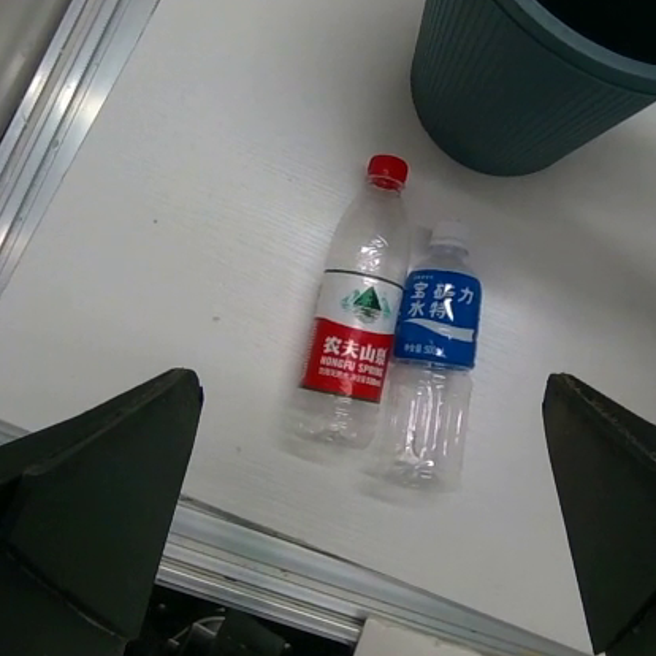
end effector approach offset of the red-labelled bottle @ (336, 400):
15 centimetres
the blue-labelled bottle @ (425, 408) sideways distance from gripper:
right 3 centimetres
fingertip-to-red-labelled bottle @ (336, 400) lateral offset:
left 3 centimetres
